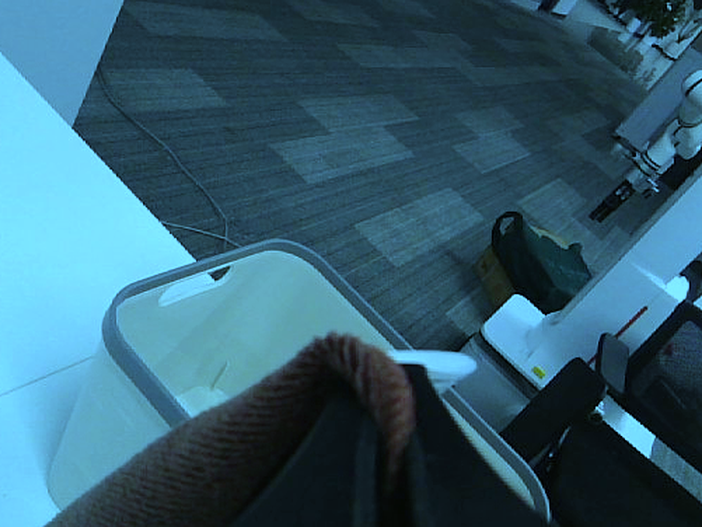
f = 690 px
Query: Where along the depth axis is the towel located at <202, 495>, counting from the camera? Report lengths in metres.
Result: 0.11
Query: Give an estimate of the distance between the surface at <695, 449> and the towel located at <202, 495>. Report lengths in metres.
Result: 1.70
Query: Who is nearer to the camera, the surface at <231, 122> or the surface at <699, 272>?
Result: surface at <231, 122>
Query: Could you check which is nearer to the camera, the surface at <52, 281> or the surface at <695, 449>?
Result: surface at <52, 281>
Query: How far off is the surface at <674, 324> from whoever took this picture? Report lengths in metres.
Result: 1.64
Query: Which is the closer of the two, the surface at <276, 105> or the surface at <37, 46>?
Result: surface at <37, 46>
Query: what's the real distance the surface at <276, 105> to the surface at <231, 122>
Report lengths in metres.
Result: 0.38
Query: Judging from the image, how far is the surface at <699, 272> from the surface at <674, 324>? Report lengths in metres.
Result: 3.61
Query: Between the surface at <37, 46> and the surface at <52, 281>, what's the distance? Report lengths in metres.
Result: 0.69
